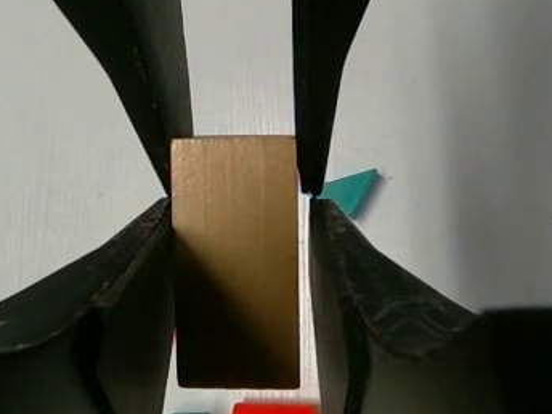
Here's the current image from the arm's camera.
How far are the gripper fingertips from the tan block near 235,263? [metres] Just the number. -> 0.029
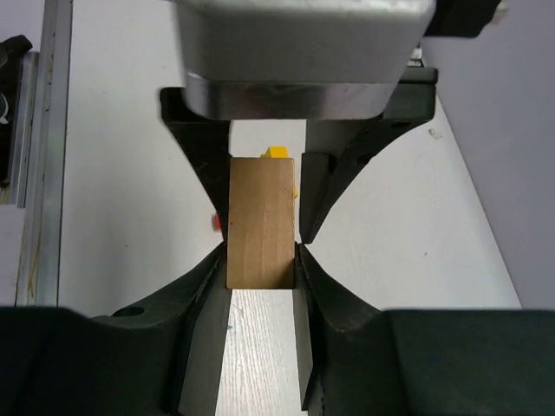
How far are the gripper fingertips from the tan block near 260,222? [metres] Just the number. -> 0.026
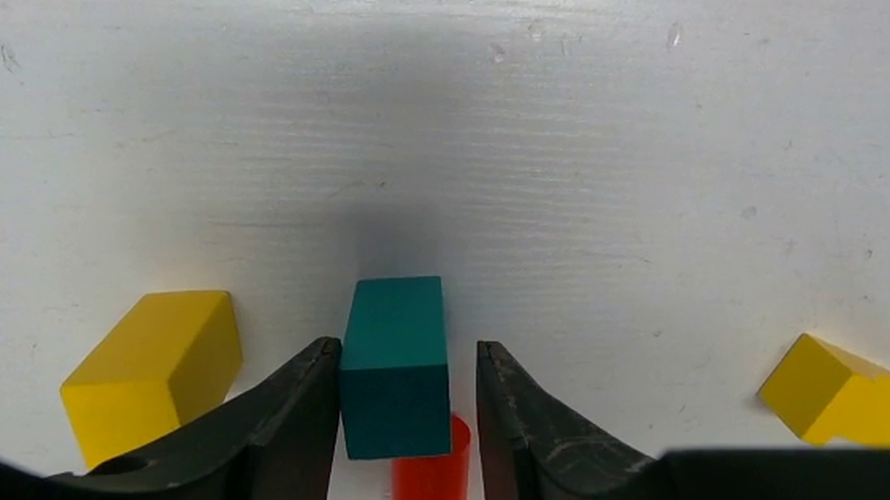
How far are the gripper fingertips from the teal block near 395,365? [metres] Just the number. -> 0.012
